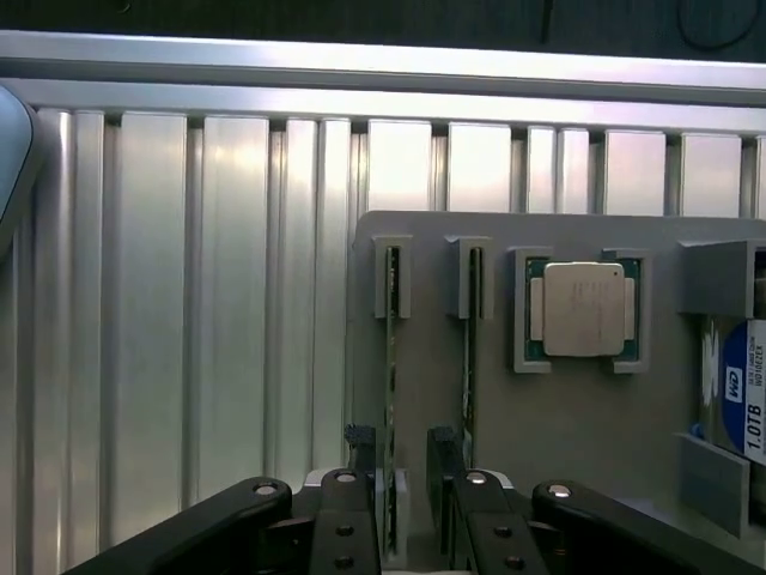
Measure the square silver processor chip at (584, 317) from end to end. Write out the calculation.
True size ~ 4.3 cm
Opposite edges: (584, 262), (584, 356)
Size in pixels = 356 - 262 = 94 px
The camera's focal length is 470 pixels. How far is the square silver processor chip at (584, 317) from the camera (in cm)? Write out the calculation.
Distance = focal length * true size / size in pixels = 470 * 4.3 / 94 = 21.5 cm
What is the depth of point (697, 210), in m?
0.237
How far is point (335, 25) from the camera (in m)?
1.083
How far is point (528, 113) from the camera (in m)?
0.234
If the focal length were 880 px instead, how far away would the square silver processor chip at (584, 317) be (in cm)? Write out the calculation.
Distance = focal length * true size / size in pixels = 880 * 4.3 / 94 = 40.3 cm
